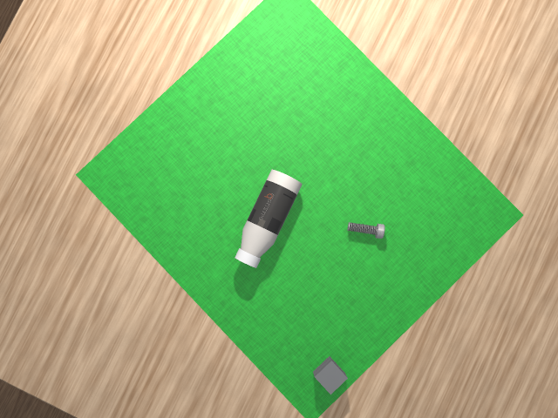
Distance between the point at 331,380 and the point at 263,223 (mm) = 209
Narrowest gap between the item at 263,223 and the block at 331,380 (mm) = 145
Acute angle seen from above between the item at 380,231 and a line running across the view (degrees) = 9
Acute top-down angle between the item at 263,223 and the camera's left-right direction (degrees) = 64
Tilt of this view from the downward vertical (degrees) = 4
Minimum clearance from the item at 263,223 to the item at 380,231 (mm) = 75
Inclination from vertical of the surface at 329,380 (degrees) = 90
